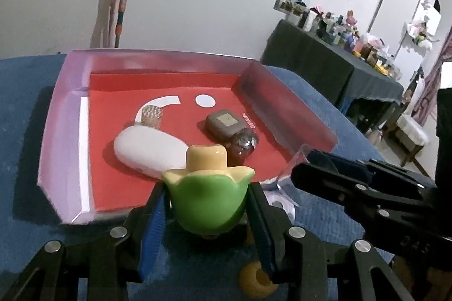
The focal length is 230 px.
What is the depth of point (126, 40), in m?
1.150
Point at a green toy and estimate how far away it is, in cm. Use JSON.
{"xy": [207, 191], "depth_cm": 10.1}
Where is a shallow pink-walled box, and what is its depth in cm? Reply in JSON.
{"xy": [63, 170], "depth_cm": 19.6}
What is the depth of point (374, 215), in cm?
8.8
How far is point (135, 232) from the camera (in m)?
0.076
